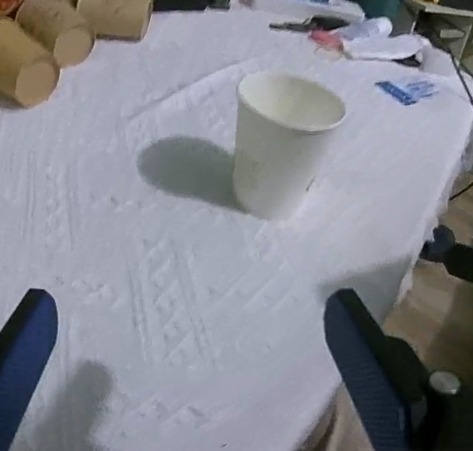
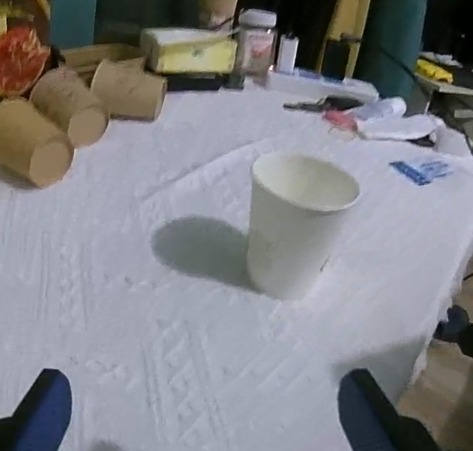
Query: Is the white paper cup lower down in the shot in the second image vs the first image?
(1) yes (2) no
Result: 1
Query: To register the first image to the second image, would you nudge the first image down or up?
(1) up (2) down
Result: 2
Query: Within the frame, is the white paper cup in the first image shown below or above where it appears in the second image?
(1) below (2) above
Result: 2
